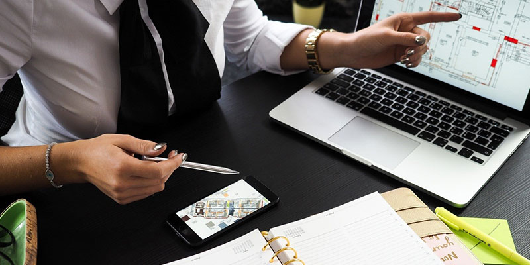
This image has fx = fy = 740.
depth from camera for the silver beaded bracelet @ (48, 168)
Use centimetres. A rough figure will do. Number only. 90
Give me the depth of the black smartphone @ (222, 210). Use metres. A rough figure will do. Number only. 0.90
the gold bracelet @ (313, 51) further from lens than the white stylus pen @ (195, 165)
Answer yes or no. yes
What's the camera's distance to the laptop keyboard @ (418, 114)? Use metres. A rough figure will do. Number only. 1.04
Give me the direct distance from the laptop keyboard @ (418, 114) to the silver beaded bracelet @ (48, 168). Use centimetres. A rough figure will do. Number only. 50
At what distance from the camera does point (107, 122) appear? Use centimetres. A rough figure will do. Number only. 101
